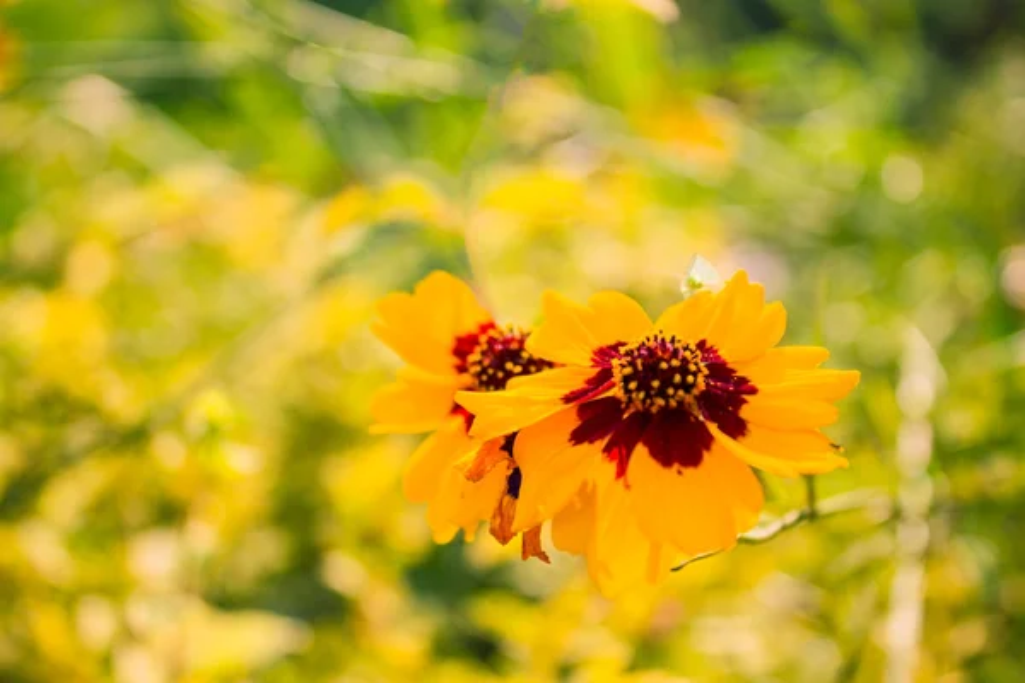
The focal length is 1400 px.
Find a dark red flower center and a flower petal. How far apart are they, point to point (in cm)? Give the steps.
Dark red flower center: at (660, 400), depth ≈ 13.0 cm
Flower petal: at (783, 451), depth ≈ 12.1 cm
Offset across the image ≈ 1.0 cm
Depth offset = 13.0 - 12.1 = 0.9 cm
Distance = sqrt(offset across the image^2 + depth offset^2) = sqrt(1.0^2 + 0.9^2) = 1.3 cm
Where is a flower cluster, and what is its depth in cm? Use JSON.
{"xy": [605, 419], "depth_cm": 12.9}
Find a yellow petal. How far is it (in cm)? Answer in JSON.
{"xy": [521, 400], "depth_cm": 12.2}
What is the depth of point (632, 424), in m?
0.130
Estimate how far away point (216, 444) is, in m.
0.162
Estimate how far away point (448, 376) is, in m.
0.139
